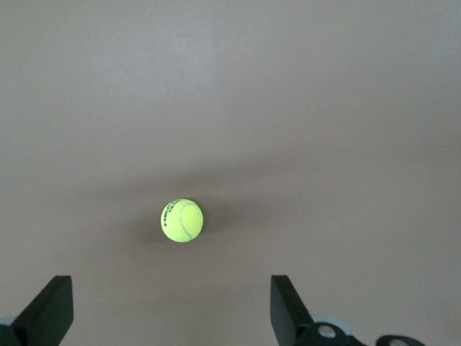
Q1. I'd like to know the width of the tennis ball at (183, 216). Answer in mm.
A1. 64 mm.

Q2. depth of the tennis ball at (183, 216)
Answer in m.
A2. 0.500 m.

